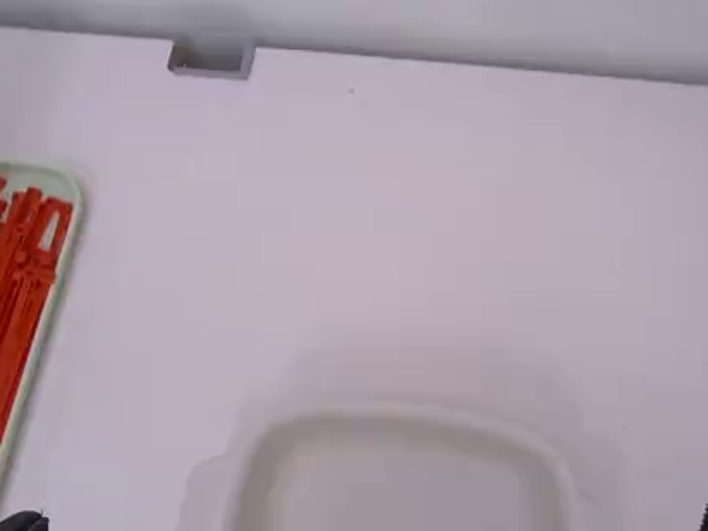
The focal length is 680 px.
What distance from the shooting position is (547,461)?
0.391 meters

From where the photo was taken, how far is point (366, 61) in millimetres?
524

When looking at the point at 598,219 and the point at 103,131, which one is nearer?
the point at 598,219

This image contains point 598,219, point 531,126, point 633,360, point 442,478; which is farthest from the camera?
point 531,126

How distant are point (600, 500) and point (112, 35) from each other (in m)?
0.512

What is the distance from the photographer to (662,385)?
0.418 m

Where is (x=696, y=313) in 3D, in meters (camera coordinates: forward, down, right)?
(0.436, 0.032, 0.226)

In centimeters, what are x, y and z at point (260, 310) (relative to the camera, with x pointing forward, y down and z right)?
(45.0, 3.0, -6.2)

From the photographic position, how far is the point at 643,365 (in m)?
0.424

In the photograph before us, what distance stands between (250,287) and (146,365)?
3.29 inches

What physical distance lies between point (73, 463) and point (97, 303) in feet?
0.346

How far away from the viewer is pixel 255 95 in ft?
1.694

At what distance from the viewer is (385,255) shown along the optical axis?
0.461 metres

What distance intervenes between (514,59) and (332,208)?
0.631ft

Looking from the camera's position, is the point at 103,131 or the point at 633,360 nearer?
the point at 633,360

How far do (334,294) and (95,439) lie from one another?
17.7cm

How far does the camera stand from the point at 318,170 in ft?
1.603

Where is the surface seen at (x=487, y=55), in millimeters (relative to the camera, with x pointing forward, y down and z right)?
(529, -163, 104)

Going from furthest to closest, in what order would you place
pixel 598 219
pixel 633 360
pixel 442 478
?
pixel 598 219, pixel 633 360, pixel 442 478

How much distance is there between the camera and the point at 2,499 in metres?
0.411

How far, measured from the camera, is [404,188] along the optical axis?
0.481 metres

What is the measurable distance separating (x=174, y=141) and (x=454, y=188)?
20.8cm

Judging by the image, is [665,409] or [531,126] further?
[531,126]
